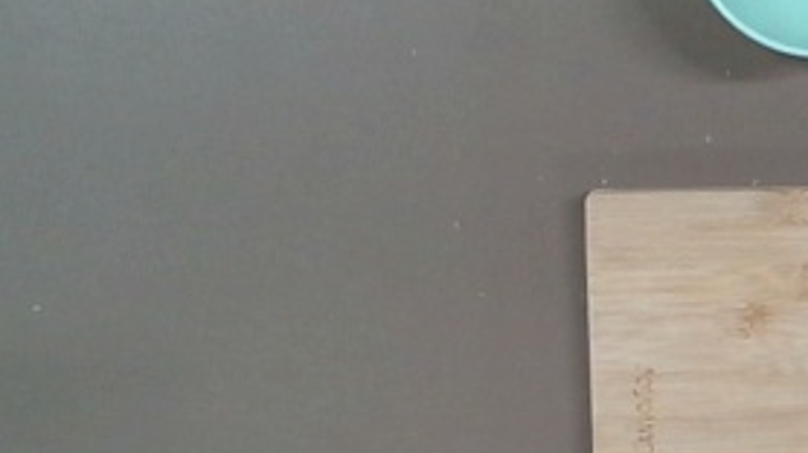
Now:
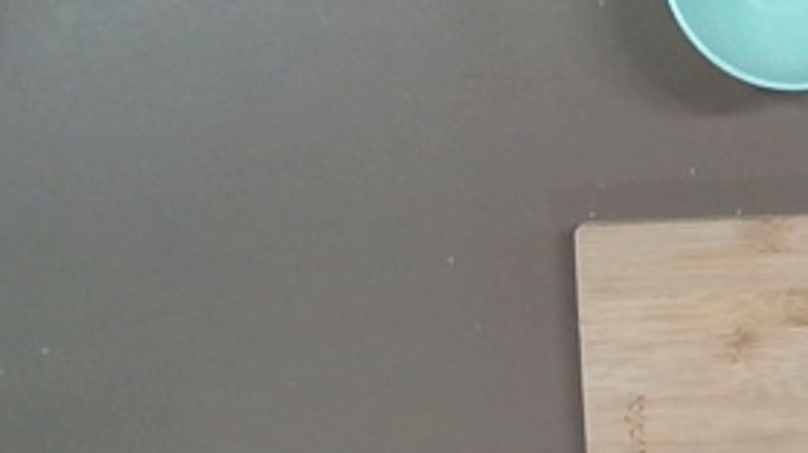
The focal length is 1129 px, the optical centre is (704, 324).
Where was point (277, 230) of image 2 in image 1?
[278, 190]
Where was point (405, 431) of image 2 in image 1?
[406, 399]
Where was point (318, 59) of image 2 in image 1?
[323, 13]
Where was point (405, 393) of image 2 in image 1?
[407, 361]
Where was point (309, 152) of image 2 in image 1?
[312, 109]
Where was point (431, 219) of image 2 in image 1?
[437, 182]
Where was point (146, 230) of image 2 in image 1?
[142, 187]
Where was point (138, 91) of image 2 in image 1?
[135, 41]
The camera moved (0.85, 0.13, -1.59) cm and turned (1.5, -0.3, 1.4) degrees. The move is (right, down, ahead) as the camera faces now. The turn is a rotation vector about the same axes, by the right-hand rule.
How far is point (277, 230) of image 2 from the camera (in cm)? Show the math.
Same point in image 1: (278, 190)
Lens distortion: small
Corrected for the turn = (278, 190) rotated by (-1.5, 0.3, -1.4) degrees = (283, 230)
Shift in x = 283 - 277 = 6 px, too small to triangulate
Depth by eye: about 56.7 cm
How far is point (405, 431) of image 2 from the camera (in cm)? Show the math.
Same point in image 1: (406, 399)
Lens distortion: small
Corrected for the turn = (406, 399) rotated by (-1.5, 0.3, -1.4) degrees = (414, 436)
Shift in x = 414 - 405 = 9 px, too small to triangulate
Depth by eye: about 58.8 cm
